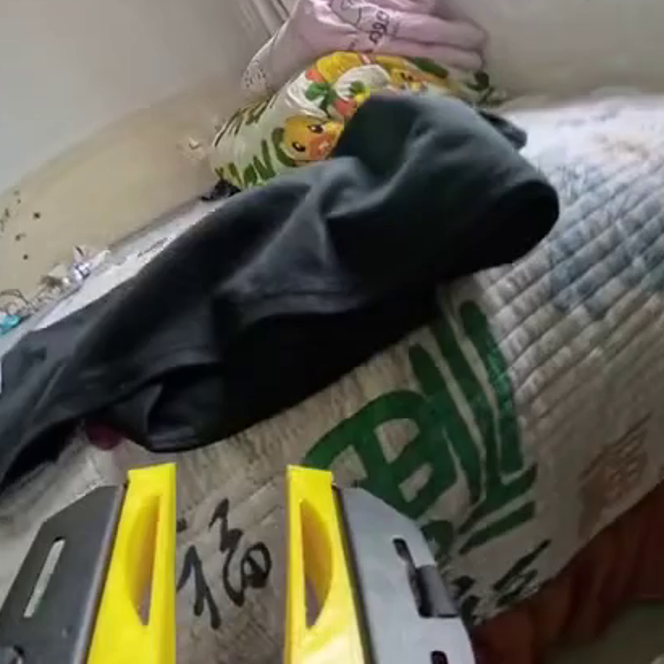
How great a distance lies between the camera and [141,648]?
54mm

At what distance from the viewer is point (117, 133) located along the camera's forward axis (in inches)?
80.34

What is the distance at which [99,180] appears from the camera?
6.889ft

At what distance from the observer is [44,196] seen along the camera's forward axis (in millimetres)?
2049

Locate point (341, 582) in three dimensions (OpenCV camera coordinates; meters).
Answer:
(0.003, 0.045, 0.075)

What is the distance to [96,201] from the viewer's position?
2.142 metres

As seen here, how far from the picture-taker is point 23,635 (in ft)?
0.166

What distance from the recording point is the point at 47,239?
2138mm

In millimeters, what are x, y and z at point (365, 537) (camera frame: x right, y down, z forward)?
(8, 41, 88)

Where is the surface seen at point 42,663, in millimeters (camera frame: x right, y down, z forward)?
(-44, 49, 47)

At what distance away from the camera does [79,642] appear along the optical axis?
5.2 cm

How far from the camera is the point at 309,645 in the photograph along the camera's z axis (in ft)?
0.200
